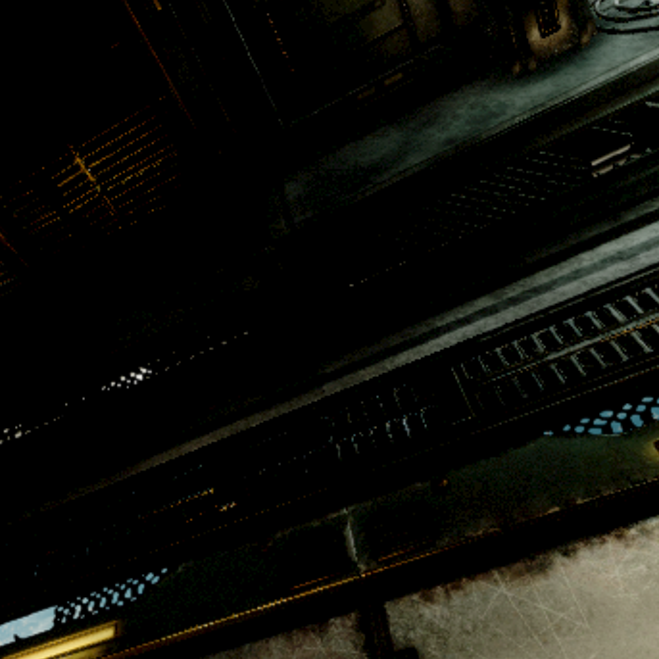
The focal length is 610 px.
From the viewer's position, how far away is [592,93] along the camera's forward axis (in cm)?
335

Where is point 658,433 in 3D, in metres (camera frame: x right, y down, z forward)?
(1.11, 0.38, 2.26)

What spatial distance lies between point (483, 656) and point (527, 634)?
15 cm

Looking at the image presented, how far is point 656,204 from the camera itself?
10.6 feet

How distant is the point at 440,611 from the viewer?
208 cm

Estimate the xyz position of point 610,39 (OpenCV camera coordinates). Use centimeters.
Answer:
(144, -151, 364)

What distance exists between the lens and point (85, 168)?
4073 mm

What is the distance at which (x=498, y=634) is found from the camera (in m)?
1.97

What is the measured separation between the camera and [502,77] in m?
3.85

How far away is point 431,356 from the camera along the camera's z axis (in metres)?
2.98

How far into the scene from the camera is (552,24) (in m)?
3.66

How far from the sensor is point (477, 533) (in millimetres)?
2207

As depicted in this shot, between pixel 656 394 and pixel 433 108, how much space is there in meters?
2.22

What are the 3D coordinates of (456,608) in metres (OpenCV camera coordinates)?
(0.42, 0.95, 2.08)
